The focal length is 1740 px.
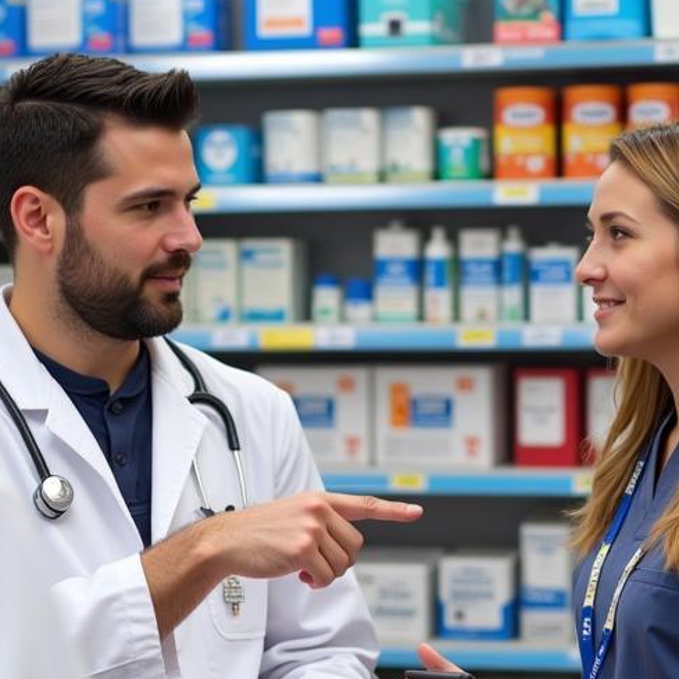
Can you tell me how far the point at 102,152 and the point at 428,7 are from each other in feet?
6.98

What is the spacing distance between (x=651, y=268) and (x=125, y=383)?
2.41ft

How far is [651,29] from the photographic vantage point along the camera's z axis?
14.2 feet

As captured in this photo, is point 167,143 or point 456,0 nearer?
point 167,143

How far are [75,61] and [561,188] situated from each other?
6.49 ft

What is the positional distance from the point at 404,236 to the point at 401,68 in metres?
0.43

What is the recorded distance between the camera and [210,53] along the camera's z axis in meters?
4.54

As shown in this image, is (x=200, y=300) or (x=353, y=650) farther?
(x=200, y=300)

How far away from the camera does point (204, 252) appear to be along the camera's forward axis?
459cm

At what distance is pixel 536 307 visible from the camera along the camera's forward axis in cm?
435

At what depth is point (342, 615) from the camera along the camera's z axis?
2.40 metres

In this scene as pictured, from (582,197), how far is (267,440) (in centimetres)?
188

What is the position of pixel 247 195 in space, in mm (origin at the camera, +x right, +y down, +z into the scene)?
(-234, -367, 4454)

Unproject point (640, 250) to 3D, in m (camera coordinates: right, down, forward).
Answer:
(0.38, -0.11, 2.24)

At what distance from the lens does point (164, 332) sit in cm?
238

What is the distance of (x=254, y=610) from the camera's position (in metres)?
2.33

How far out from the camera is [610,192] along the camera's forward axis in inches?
90.9

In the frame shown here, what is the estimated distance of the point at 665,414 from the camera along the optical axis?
2.41m

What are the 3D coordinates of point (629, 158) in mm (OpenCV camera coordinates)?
(377, -234, 2288)

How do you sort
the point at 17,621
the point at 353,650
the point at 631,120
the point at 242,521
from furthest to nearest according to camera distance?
1. the point at 631,120
2. the point at 353,650
3. the point at 242,521
4. the point at 17,621

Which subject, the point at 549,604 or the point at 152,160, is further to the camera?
the point at 549,604

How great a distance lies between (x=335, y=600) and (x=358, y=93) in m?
2.68

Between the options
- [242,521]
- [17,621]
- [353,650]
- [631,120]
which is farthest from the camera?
[631,120]
